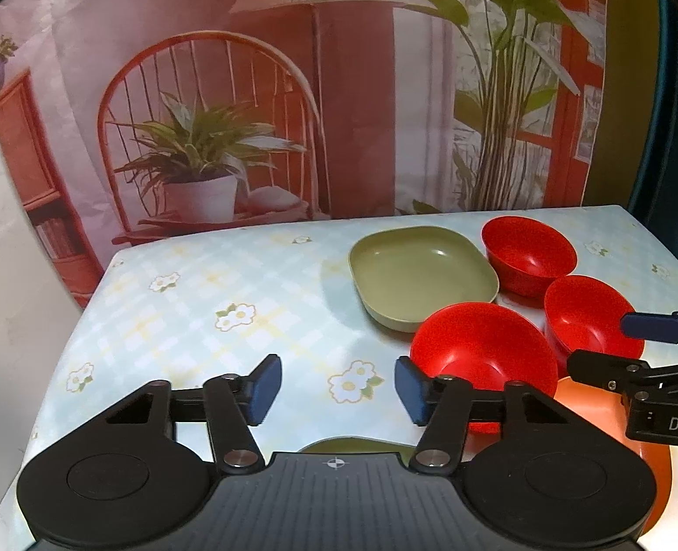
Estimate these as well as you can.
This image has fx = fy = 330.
Operator: Which is the more faraway one, the surface at (432, 139) or the surface at (594, 327)? Format: JSON
Robot: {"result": "surface at (432, 139)"}
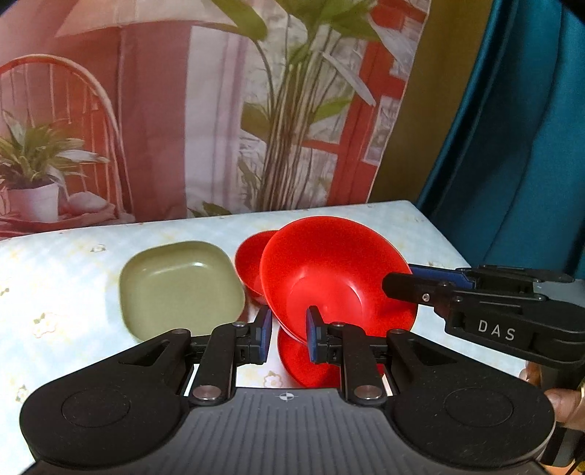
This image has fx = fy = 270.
Operator: Which is the more faraway one, the surface at (286, 240) or the surface at (341, 64)? Format: JSON
Robot: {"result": "surface at (341, 64)"}
